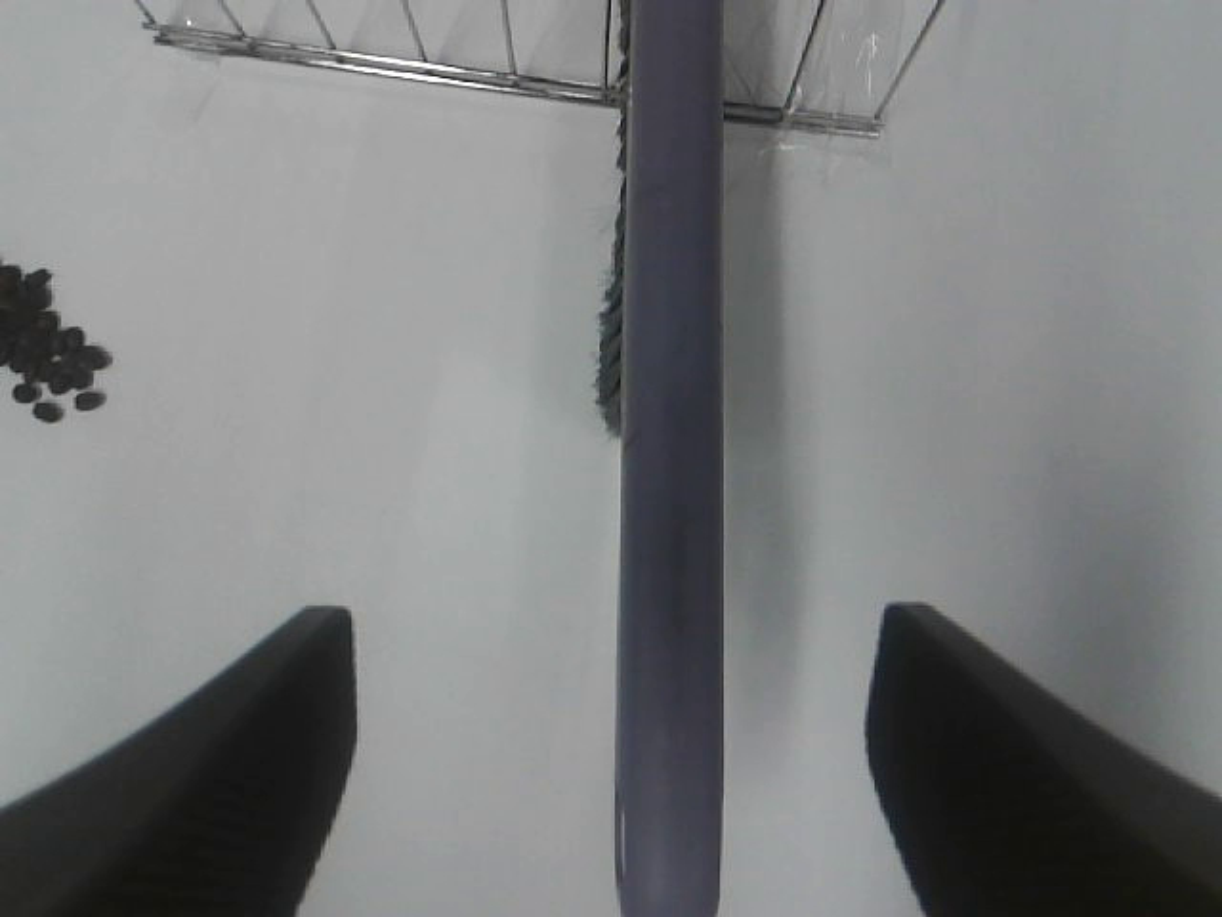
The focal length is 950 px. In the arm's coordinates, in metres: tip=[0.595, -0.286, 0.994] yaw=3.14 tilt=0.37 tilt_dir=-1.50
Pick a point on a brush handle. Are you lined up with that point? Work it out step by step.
Brush handle: pixel (669, 575)
Spot straight below the gripper: (613, 544)
Error right in the image ≈ 0.015 m
Error up in the image ≈ -0.006 m
Image right, in the arm's axes = (cos(yaw), sin(yaw)) = (cos(3.14), sin(3.14)) = (-1.000, 0.002)
Image up, in the arm's axes = (-sin(yaw), cos(yaw)) = (-0.002, -1.000)
Move = error right * image right + error up * image up = 0.015 * (-1.000, 0.002) + (-0.006) * (-0.002, -1.000) = (-0.015, 0.006) m
Goal = tip + move = (0.595, -0.286) + (-0.015, 0.006) = (0.580, -0.280) m
Length of the move = sqrt((-0.015)^2 + 0.006^2) = 0.016 m
Lined up (within 0.02 m)? 0.016 < 0.02, so yes
